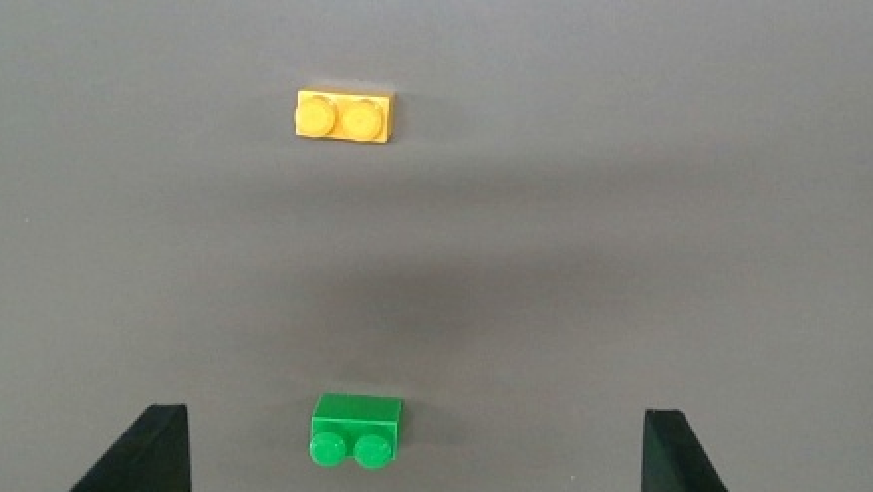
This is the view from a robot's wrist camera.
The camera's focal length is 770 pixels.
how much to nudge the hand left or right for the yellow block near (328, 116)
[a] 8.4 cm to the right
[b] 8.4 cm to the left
[b]
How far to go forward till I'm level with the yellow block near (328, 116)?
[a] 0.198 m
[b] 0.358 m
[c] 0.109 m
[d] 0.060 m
[b]
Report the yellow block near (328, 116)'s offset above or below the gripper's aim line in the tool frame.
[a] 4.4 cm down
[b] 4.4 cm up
[b]
